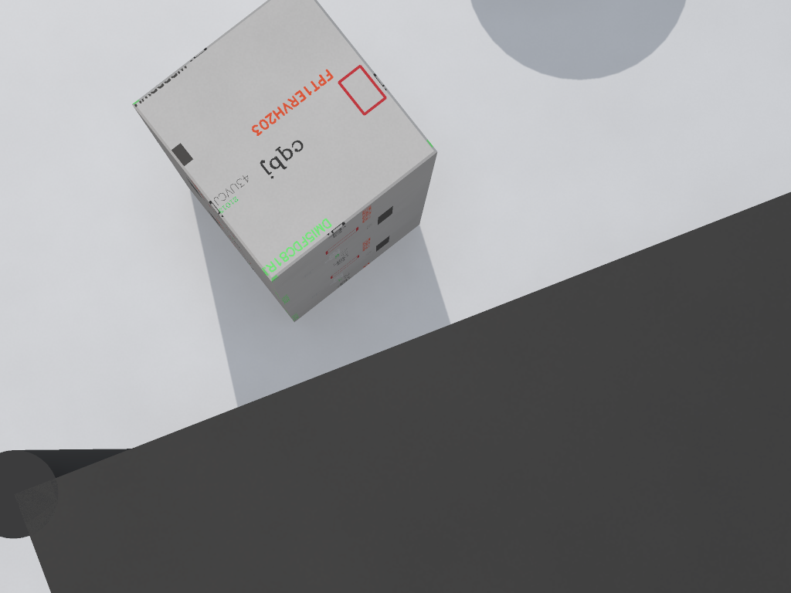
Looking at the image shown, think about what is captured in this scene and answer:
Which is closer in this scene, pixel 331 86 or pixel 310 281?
pixel 331 86

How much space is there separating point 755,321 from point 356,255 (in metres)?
0.352

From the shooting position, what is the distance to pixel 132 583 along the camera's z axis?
343mm

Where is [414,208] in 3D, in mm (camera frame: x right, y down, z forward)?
(7, -32, 689)

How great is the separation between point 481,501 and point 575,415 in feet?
0.077

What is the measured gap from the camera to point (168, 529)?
0.344 metres

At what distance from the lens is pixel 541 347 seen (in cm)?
34.8

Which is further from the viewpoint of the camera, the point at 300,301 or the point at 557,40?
the point at 557,40

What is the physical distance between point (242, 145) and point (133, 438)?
0.716ft

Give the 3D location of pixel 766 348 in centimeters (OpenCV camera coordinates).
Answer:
(6.9, 1.0, 34.8)

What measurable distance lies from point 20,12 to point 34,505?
46.2cm

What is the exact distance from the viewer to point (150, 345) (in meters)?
0.760

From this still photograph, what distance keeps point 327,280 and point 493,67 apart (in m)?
0.132

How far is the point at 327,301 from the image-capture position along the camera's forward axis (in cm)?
76.2

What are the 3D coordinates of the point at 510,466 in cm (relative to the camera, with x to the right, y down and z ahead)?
(2.1, 3.2, 34.6)

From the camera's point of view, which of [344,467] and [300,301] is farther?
[300,301]

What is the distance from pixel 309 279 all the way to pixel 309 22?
0.105m

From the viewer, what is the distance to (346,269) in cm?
71.5

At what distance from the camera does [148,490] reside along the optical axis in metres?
0.344

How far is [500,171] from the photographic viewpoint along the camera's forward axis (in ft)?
2.519

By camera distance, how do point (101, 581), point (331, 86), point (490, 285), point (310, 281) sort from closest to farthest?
point (101, 581) < point (331, 86) < point (310, 281) < point (490, 285)

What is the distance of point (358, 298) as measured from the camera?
0.763 m

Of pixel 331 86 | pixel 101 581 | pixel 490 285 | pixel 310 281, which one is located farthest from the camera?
pixel 490 285
